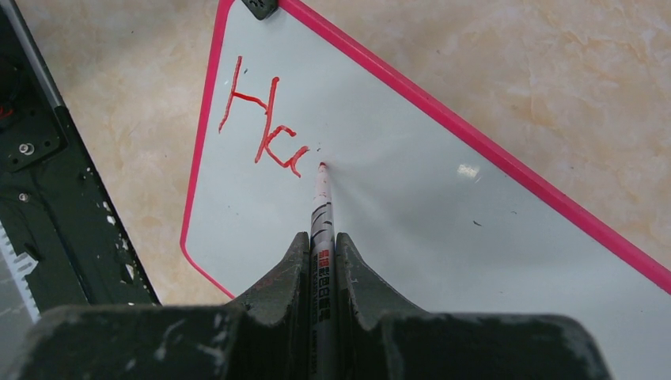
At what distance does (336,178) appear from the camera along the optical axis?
19.3 centimetres

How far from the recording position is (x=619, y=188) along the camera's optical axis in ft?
1.162

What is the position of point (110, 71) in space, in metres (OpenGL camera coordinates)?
(-0.259, 0.139, -0.389)

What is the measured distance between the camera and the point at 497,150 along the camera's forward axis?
0.142 m

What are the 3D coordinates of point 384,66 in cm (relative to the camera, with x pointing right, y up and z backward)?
(2.0, 5.3, -14.4)

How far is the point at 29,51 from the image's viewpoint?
39.0cm

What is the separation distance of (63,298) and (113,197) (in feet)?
0.396

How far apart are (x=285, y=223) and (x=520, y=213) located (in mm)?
145

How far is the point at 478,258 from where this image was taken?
6.93 inches

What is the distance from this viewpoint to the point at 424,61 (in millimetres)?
372

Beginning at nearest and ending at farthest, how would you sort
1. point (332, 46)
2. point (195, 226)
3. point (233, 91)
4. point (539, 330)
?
point (539, 330)
point (332, 46)
point (233, 91)
point (195, 226)

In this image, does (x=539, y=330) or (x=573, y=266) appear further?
(x=573, y=266)

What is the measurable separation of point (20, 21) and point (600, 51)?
65.4cm

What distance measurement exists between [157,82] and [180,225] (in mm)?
164

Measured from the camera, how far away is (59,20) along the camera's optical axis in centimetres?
39.6

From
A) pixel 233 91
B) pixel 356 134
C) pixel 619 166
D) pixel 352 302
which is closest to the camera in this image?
pixel 352 302

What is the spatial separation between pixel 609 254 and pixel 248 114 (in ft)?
0.624

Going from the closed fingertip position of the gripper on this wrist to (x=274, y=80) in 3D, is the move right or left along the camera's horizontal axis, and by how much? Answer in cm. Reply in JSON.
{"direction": "left", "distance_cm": 2.7}

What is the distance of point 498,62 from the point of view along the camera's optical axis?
36.8 cm

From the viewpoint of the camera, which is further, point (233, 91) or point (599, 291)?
point (233, 91)

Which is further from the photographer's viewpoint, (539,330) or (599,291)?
(599,291)

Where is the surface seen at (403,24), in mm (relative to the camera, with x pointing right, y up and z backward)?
(74, 185, -375)

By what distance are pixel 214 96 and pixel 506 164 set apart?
0.537 feet

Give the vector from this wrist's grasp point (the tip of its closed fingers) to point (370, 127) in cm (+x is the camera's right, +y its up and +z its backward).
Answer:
(2.1, 5.2, -1.4)

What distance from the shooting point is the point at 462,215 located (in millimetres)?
167

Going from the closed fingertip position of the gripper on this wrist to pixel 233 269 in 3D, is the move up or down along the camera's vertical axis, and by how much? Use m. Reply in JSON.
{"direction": "down", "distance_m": 0.049}

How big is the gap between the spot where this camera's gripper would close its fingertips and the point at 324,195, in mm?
22
